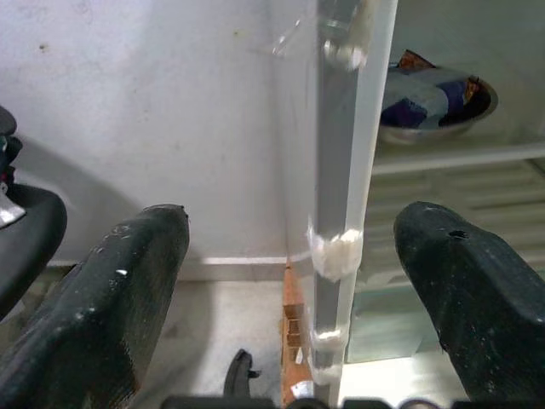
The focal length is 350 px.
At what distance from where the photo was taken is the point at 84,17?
0.566m

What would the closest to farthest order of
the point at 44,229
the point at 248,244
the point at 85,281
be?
1. the point at 85,281
2. the point at 44,229
3. the point at 248,244

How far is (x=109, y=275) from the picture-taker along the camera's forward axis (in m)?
0.061

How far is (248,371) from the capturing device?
823 millimetres

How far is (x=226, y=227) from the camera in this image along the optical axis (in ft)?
2.905

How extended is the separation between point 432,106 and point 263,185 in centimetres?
51.1

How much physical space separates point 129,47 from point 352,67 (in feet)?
1.878

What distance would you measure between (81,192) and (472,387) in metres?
0.909

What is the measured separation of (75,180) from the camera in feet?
2.629

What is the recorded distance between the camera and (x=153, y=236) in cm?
7.5

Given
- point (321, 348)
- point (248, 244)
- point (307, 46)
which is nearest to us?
point (307, 46)

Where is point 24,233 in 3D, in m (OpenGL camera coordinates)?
(-0.397, -0.045, -0.549)

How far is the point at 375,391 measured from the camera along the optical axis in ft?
1.814

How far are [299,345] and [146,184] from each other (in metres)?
0.492

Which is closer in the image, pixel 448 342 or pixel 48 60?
pixel 448 342

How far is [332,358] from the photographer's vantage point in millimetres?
348

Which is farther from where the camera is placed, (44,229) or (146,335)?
(44,229)

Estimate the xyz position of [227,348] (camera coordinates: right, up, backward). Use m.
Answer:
(-0.115, -0.360, -0.868)

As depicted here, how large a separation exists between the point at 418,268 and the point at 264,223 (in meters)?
0.791

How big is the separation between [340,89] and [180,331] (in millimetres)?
887

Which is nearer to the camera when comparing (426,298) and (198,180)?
(426,298)

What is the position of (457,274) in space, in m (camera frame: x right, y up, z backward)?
(0.039, -0.015, -0.072)

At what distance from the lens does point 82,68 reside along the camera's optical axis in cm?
62.2
